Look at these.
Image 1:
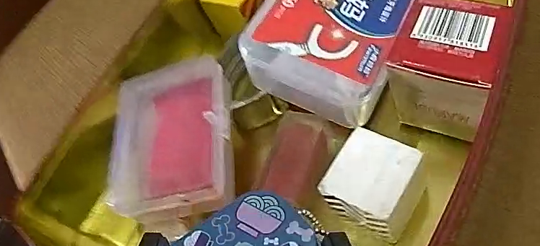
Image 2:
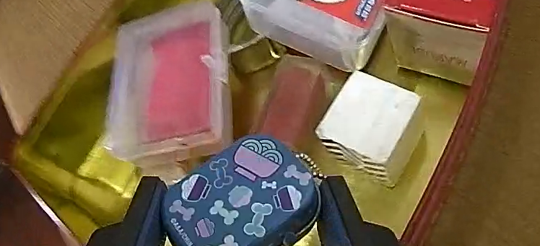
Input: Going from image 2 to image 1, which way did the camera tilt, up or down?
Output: up
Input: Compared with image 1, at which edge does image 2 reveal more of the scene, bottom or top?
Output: bottom
